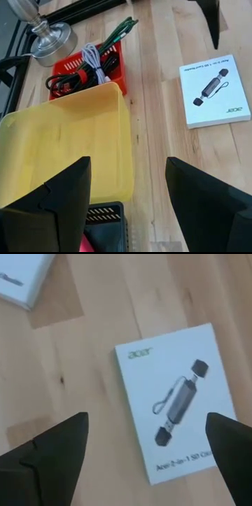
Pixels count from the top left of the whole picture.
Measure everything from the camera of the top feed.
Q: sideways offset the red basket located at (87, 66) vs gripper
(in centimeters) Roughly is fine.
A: My estimate is 6 cm left.
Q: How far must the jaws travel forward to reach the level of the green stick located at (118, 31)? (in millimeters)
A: The green stick located at (118, 31): 344 mm.
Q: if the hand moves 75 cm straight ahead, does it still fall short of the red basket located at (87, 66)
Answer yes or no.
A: No
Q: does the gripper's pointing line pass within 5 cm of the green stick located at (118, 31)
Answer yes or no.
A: No
